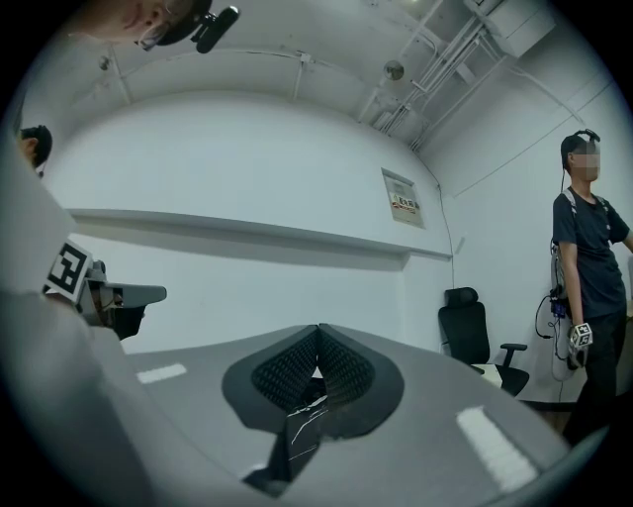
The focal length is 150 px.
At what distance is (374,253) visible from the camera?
1.06m

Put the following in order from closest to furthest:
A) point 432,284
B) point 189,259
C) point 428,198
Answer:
1. point 189,259
2. point 432,284
3. point 428,198

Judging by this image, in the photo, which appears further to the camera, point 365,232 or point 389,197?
point 389,197

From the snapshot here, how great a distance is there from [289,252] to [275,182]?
1.348 ft

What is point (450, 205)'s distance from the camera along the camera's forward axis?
126.8 cm

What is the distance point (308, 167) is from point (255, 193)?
15.50 inches

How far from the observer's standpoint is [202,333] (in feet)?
1.94

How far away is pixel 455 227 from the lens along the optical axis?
3.958 ft

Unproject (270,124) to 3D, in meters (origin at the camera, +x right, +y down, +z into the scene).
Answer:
(-0.376, -0.995, 0.939)

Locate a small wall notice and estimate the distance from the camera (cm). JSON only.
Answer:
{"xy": [402, 198], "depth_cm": 119.4}

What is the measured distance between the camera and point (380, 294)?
978 mm

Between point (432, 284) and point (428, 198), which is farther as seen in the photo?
point (428, 198)

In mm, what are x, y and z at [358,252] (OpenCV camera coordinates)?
(284, 12, 1024)

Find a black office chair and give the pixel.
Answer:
(474,338)

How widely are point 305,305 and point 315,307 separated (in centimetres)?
5.9

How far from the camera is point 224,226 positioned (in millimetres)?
723

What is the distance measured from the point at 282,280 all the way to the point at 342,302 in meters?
0.39

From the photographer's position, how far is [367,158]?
1153mm

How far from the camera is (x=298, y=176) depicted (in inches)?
33.62

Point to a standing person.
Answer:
(590,267)
